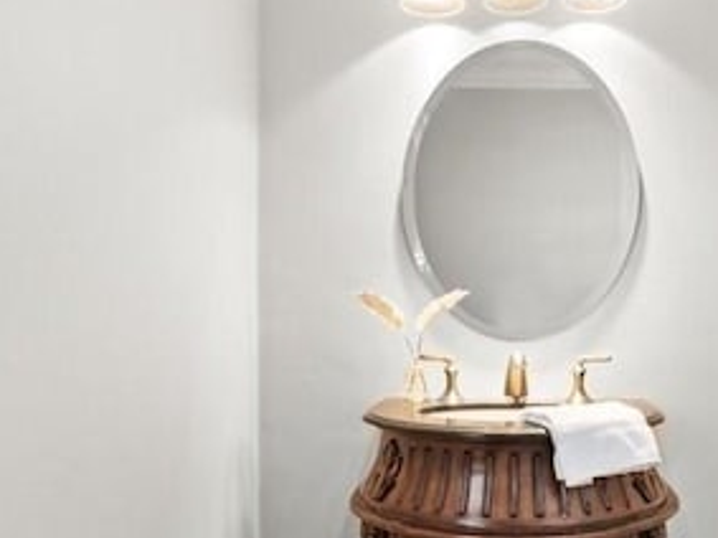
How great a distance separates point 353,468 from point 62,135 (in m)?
1.12

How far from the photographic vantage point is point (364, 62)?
7.09 ft

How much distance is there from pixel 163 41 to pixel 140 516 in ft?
2.70

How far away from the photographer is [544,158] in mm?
2052

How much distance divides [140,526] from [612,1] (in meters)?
1.45

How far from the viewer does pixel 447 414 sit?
6.00 feet

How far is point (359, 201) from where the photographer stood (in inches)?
84.5

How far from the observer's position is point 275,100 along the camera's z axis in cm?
220

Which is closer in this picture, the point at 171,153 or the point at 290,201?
the point at 171,153

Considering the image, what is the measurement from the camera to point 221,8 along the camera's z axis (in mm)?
1951

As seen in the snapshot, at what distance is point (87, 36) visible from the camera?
1.38 metres

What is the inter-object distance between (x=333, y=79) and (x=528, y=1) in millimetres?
510

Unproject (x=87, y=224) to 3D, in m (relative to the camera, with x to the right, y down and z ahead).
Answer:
(-0.38, -0.06, 1.36)

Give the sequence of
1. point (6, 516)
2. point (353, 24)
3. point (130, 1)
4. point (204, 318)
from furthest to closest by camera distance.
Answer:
point (353, 24)
point (204, 318)
point (130, 1)
point (6, 516)

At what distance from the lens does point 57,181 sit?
128 cm

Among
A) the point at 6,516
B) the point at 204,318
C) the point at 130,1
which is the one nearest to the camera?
the point at 6,516

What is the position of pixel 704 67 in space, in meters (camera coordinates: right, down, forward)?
(0.84, -0.49, 2.01)

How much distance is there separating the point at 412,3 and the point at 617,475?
1151 millimetres

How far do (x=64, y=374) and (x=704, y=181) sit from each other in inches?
57.9

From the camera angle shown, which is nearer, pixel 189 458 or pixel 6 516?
pixel 6 516

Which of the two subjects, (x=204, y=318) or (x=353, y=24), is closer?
(x=204, y=318)

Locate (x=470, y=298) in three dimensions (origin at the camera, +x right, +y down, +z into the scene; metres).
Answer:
(0.28, 0.07, 2.06)

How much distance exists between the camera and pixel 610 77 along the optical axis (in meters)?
2.05
